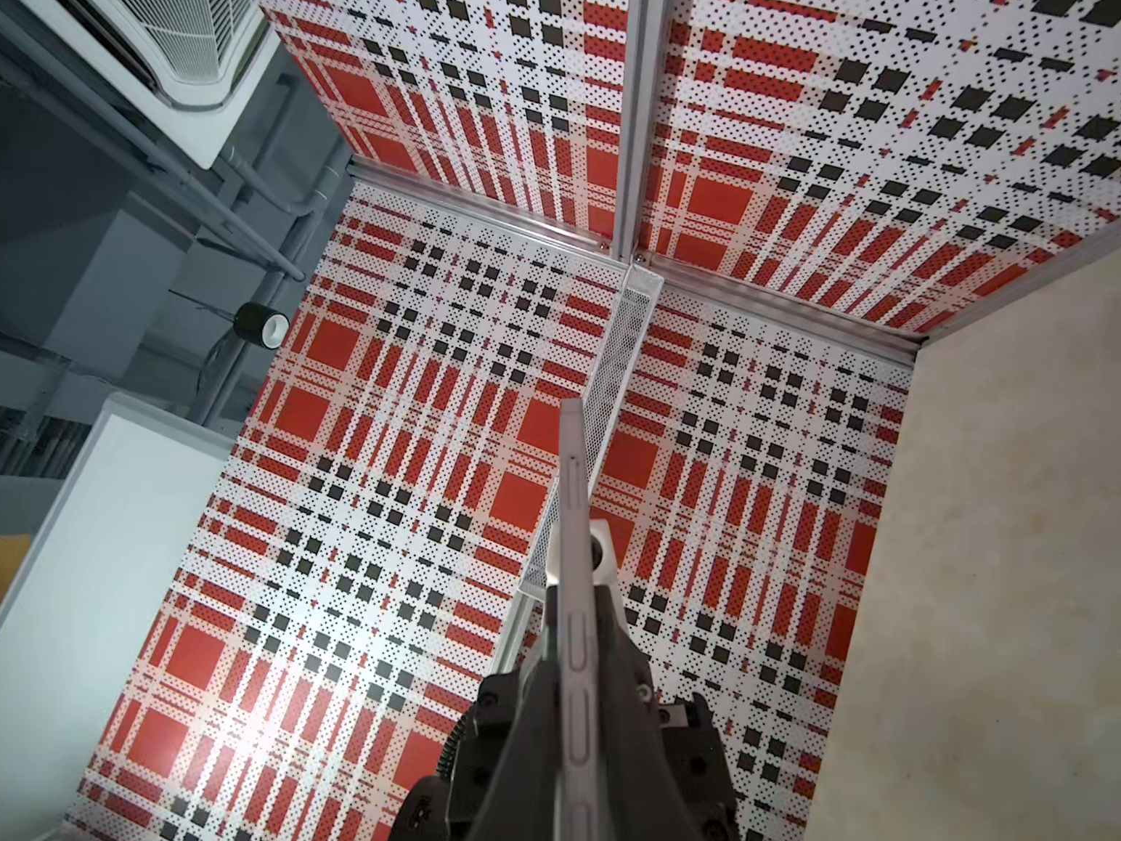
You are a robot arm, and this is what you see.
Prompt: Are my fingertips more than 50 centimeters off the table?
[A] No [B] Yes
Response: [A]

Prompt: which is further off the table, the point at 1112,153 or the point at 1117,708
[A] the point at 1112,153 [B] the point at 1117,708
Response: [A]

